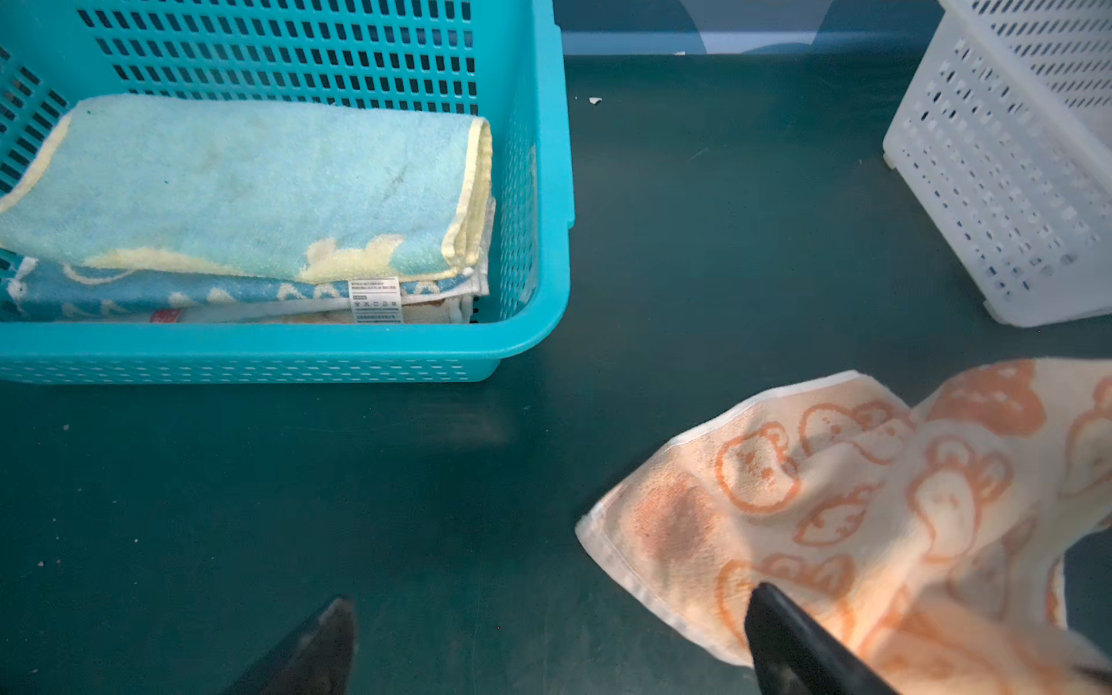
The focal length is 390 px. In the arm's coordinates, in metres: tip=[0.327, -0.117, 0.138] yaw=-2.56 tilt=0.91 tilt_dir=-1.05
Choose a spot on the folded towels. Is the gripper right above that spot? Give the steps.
Folded towels: at (241, 193)
Going straight down, the gripper lands at: (528, 580)
Error right in the image ≈ -0.174 m
Error up in the image ≈ 0.194 m
Image right, in the arm's axes = (cos(yaw), sin(yaw)) = (cos(-2.56), sin(-2.56)) = (-0.836, -0.549)
Image up, in the arm's axes = (-sin(yaw), cos(yaw)) = (0.549, -0.836)
Move = error right · image right + error up · image up = -0.174 · (-0.836, -0.549) + 0.194 · (0.549, -0.836) = (0.252, -0.067) m
Goal = tip + move = (0.327, -0.117) + (0.252, -0.067) = (0.579, -0.184) m
Distance to move = √(0.252² + (-0.067)²) = 0.261 m
Lined up (within 0.02 m)? 0.261 ≥ 0.02, so no
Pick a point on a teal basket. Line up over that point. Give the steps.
Teal basket: at (300, 348)
Going straight down, the gripper lands at: (528, 580)
Error right in the image ≈ -0.088 m
Error up in the image ≈ 0.074 m
Image right, in the arm's axes = (cos(yaw), sin(yaw)) = (cos(-2.56), sin(-2.56)) = (-0.836, -0.549)
Image up, in the arm's axes = (-sin(yaw), cos(yaw)) = (0.549, -0.836)
Move = error right · image right + error up · image up = -0.088 · (-0.836, -0.549) + 0.074 · (0.549, -0.836) = (0.114, -0.014) m
Goal = tip + move = (0.327, -0.117) + (0.114, -0.014) = (0.441, -0.131) m
Distance to move = √(0.114² + (-0.014)²) = 0.115 m
Lined up before the move (within 0.02 m)? 0.115 ≥ 0.02, so no
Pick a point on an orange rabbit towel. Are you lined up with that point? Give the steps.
Orange rabbit towel: at (842, 512)
Going straight down, the gripper lands at: (528, 580)
Error right in the image ≈ 0.173 m
Error up in the image ≈ 0.030 m
Image right, in the arm's axes = (cos(yaw), sin(yaw)) = (cos(-2.56), sin(-2.56)) = (-0.836, -0.549)
Image up, in the arm's axes = (-sin(yaw), cos(yaw)) = (0.549, -0.836)
Move = error right · image right + error up · image up = 0.173 · (-0.836, -0.549) + 0.030 · (0.549, -0.836) = (-0.128, -0.120) m
Goal = tip + move = (0.327, -0.117) + (-0.128, -0.120) = (0.199, -0.237) m
Distance to move = √((-0.128)² + (-0.120)²) = 0.175 m
Lined up (within 0.02 m)? 0.175 ≥ 0.02, so no
